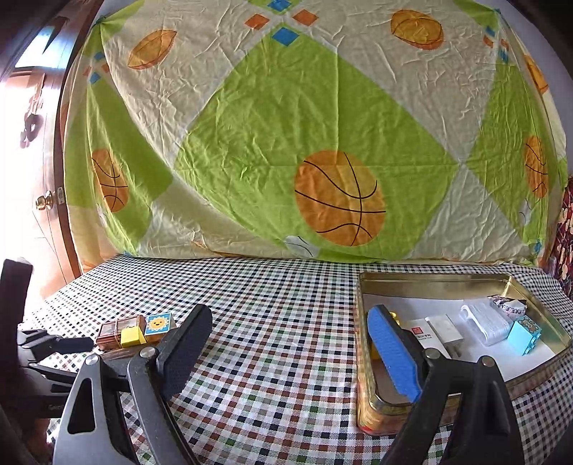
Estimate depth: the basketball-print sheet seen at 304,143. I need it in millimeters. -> 321 mm or so.
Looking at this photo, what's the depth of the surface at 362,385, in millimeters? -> It's about 141 mm away.
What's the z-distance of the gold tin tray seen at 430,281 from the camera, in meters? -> It's about 0.262 m away.
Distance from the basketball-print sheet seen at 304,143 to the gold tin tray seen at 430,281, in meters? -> Roughly 0.280 m in a straight line.
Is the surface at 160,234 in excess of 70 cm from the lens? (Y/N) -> N
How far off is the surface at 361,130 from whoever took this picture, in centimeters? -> The depth is 30.3 cm.
